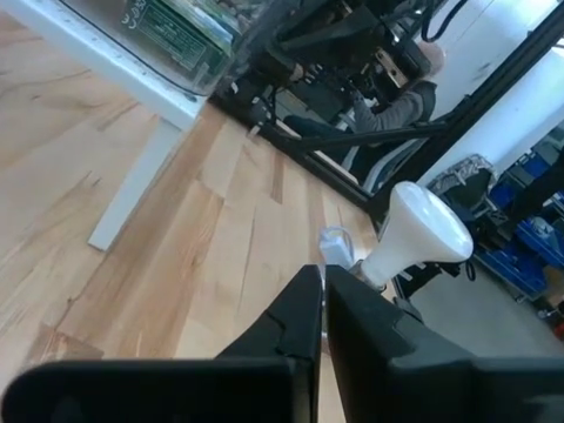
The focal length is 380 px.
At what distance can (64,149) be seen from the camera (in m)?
0.358

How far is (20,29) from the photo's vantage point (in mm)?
462

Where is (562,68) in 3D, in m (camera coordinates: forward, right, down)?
(3.310, 2.499, -1.273)

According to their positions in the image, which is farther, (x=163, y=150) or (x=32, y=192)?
(x=32, y=192)

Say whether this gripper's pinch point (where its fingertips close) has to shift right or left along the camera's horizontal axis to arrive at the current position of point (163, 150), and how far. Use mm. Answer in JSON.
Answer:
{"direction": "left", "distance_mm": 91}

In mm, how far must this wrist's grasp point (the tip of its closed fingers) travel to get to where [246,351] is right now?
53

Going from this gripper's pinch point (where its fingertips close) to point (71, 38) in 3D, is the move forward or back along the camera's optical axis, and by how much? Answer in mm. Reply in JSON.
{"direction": "forward", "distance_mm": 104}

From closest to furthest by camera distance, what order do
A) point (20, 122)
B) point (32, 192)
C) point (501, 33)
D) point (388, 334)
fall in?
1. point (388, 334)
2. point (32, 192)
3. point (20, 122)
4. point (501, 33)

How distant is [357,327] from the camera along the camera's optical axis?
0.235ft

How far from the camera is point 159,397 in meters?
0.036

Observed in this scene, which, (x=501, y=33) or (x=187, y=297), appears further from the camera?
(x=501, y=33)

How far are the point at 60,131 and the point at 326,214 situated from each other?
420 mm

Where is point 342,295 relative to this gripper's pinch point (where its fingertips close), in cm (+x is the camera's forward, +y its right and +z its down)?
(-2.5, 0.1, -0.1)

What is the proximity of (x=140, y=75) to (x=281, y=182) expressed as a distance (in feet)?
1.372

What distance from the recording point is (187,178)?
46.0 centimetres

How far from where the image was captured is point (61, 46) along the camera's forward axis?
21.4cm

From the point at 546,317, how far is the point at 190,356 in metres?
4.529

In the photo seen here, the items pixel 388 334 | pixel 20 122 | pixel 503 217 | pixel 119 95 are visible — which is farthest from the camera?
pixel 503 217

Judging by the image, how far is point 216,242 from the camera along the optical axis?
0.404 metres

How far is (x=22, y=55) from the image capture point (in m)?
0.426

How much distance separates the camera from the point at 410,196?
13.33 inches

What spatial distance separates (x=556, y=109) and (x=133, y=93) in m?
4.172

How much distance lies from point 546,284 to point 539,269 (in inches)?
6.36

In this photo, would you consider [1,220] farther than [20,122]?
No

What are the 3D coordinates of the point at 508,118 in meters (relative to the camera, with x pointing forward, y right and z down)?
(3.565, 2.161, -0.892)

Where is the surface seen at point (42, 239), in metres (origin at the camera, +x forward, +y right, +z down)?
(0.275, -0.171, 0.020)

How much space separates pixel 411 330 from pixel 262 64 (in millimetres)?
697
